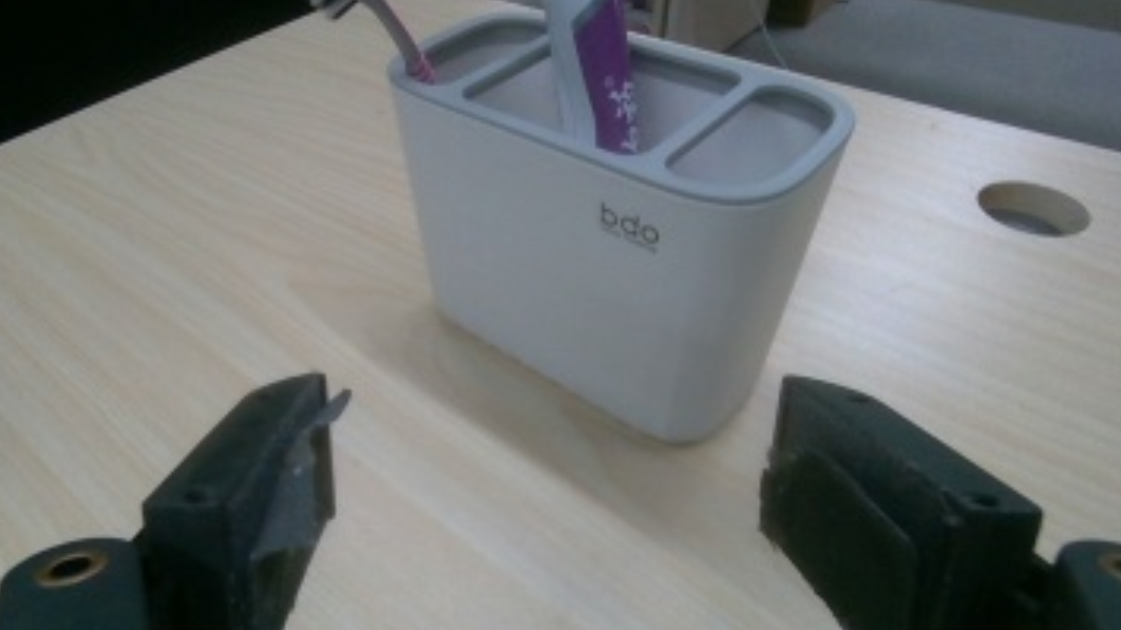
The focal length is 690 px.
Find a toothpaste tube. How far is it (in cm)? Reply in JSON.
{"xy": [587, 30], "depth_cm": 22.4}
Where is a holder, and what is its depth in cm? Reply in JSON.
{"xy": [615, 258], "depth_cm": 20.9}
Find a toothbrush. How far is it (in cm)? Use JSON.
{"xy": [410, 52], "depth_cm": 22.7}
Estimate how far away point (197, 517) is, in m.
0.066
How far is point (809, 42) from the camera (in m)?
1.957
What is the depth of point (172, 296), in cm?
34.2
